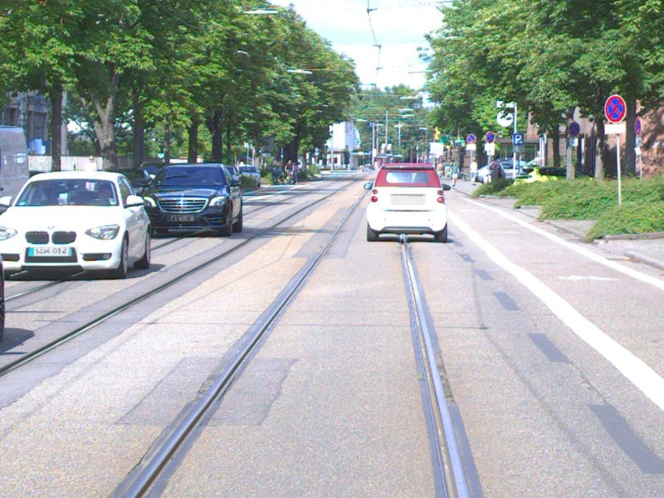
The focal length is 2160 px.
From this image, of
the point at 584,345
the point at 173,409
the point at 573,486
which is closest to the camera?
the point at 573,486

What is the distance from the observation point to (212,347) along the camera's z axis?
17530 mm

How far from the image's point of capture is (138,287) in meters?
25.8

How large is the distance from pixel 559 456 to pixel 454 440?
965 millimetres

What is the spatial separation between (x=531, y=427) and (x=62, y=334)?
24.0ft

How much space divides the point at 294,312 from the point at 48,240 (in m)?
6.98

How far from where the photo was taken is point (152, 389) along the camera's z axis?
46.8 feet

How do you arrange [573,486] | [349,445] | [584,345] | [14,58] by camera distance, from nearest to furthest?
[573,486]
[349,445]
[584,345]
[14,58]

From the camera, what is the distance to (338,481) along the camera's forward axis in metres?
10.3

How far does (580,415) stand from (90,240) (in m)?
15.3

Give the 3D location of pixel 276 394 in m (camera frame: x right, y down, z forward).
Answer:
(-0.36, 0.94, 14.09)

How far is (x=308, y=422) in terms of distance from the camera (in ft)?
41.5

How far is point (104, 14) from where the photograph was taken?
192 feet

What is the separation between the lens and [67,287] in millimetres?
25544

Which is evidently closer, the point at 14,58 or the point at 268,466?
the point at 268,466

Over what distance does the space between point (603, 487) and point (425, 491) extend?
837 mm

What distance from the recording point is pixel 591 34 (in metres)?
72.2

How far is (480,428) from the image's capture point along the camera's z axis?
12.4 m

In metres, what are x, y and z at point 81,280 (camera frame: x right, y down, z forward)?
(-3.15, 0.40, 27.22)

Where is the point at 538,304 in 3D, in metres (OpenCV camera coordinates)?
(2.22, 0.60, 23.24)

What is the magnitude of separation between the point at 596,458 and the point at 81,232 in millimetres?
17611

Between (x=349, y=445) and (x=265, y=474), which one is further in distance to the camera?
(x=349, y=445)

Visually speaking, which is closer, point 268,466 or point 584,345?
point 268,466
